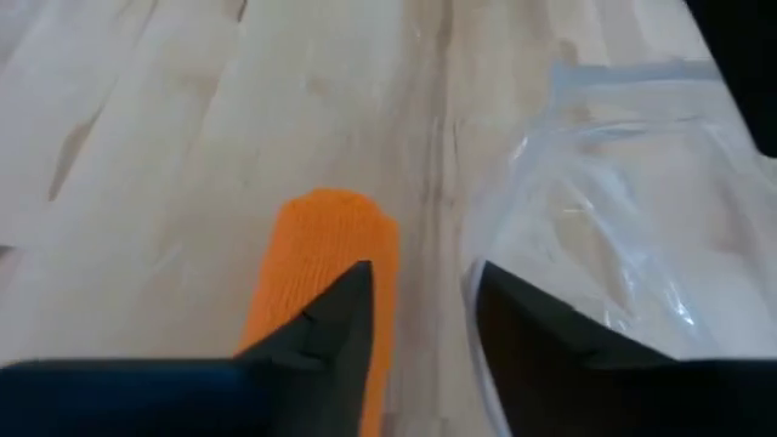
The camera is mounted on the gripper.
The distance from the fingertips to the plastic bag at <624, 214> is 0.189 metres.
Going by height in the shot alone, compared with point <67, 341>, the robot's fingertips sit higher.
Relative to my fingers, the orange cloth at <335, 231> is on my left.
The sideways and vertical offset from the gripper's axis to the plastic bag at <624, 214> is 0.135 metres to the right and 0.027 metres down.
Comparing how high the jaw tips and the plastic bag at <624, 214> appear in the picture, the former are lower.
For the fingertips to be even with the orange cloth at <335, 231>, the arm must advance 0.050 metres.
